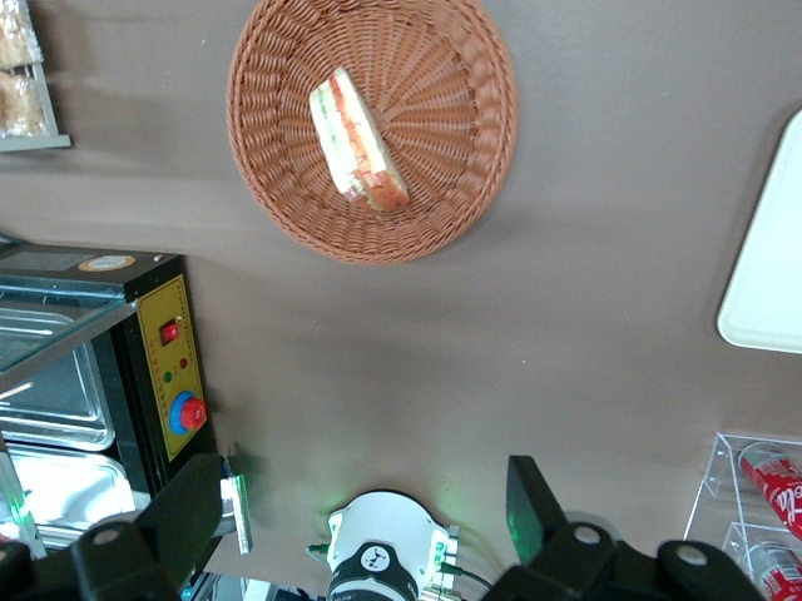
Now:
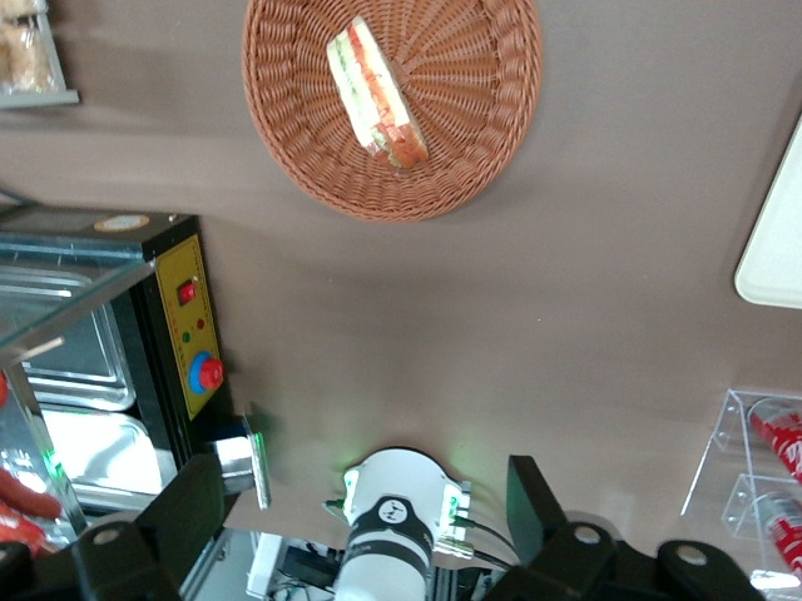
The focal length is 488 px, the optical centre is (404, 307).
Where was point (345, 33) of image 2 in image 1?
[327, 82]
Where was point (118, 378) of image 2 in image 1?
[98, 418]
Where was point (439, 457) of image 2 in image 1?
[425, 500]
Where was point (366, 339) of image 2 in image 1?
[350, 380]
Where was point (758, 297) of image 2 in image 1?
[742, 340]
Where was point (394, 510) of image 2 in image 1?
[376, 557]
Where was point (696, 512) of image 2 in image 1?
hidden
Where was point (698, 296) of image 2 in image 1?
[682, 338]
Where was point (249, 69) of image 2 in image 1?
[234, 116]
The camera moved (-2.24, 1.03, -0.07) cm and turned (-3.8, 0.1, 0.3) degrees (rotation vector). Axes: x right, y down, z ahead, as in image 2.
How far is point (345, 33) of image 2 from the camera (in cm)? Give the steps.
Same point in image 1: (327, 82)
Lens distortion: small
With the camera's turn undone = (327, 82) rotated by (3.8, -0.1, -0.3) degrees = (322, 42)
Disparity in x = 322 - 345 = -23 px
Pixels from centre = 322 - 404 = -82 px
Depth = (focal length * move right - pixels from centre * move ahead) / disparity = (488 * (-2.24) - (-82) * (-0.07)) / (-23) = (-1093.12 - 5.74) / (-23) = -1098.86 / (-23) = 47.8 cm
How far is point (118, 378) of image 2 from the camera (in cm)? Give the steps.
Same point in image 1: (98, 418)
Lens distortion: small
With the camera's turn undone = (98, 418) rotated by (3.8, -0.1, -0.3) degrees = (101, 386)
Disparity in x = 101 - 118 = -17 px
Pixels from centre = 101 - 404 = -303 px
Depth = (focal length * move right - pixels from centre * move ahead) / disparity = (488 * (-2.24) - (-303) * (-0.07)) / (-17) = (-1093.12 - 21.21) / (-17) = -1114.33 / (-17) = 65.5 cm
